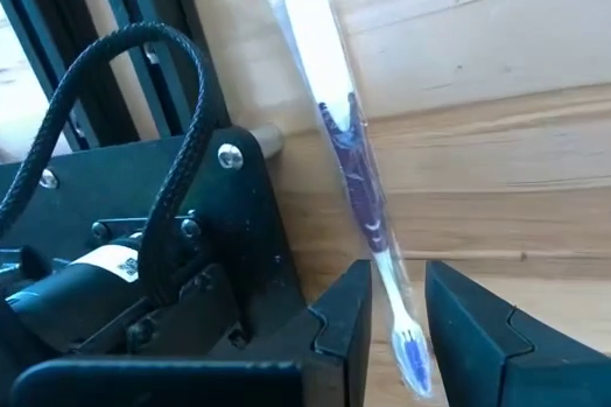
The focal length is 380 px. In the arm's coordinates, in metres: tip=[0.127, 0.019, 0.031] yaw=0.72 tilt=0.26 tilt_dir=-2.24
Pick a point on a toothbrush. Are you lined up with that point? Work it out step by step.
Toothbrush: pixel (314, 39)
Going straight down, the gripper lands at: (410, 228)
Error right in the image ~ -0.033 m
Error up in the image ~ 0.064 m
Image right, in the arm's axes = (cos(yaw), sin(yaw)) = (cos(0.72), sin(0.72)) = (0.752, 0.659)
Image up, in the arm's axes = (-sin(yaw), cos(yaw)) = (-0.659, 0.752)
Move = error right * image right + error up * image up = -0.033 * (0.752, 0.659) + 0.064 * (-0.659, 0.752) = (-0.067, 0.026) m
New position = tip + move = (0.127, 0.019) + (-0.067, 0.026) = (0.060, 0.045) m
Distance to move = sqrt((-0.067)**2 + 0.026**2) = 0.072 m
Lined up (within 0.02 m)? 0.072 >= 0.02, so no
